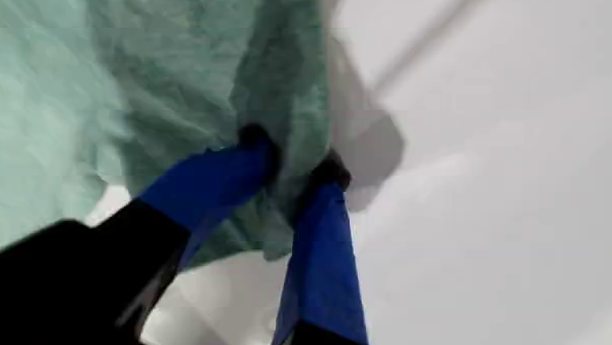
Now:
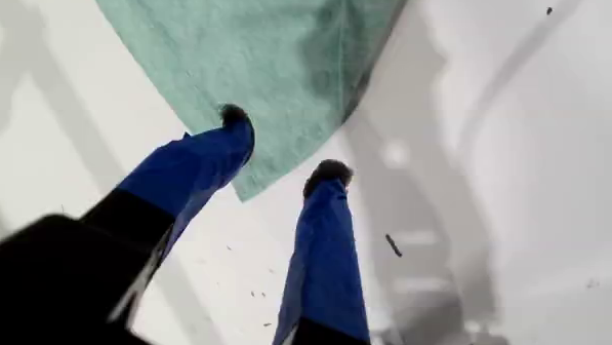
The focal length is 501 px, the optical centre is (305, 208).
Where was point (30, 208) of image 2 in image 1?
out of view
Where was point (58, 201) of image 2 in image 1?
out of view
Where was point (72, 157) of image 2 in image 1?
out of view
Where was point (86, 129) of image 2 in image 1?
out of view
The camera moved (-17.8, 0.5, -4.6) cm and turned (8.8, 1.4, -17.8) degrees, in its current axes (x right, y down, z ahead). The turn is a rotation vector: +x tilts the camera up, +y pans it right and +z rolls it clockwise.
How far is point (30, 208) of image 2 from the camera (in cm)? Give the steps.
Same point in image 1: out of view, so can't triangulate
Estimated depth ~ 40.2 cm
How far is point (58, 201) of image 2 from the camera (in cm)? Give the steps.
Same point in image 1: out of view, so can't triangulate
Estimated depth ~ 38.7 cm
